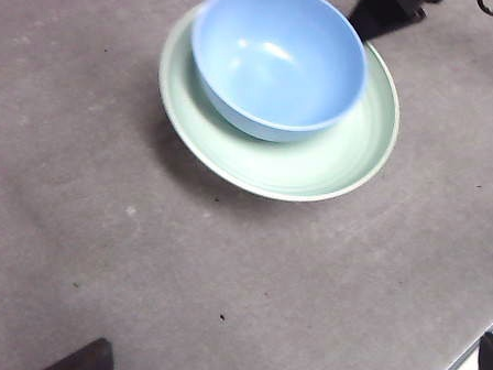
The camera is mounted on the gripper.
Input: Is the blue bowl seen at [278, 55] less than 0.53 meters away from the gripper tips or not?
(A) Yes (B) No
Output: (A) Yes
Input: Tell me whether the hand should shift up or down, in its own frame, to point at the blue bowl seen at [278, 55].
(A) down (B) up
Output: (B) up
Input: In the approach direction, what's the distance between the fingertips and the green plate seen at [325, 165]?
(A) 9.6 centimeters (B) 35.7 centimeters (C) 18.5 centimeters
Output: (B) 35.7 centimeters
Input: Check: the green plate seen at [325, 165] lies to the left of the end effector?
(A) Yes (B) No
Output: (B) No
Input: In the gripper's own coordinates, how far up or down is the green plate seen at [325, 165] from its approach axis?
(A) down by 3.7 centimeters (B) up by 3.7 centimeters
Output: (A) down by 3.7 centimeters
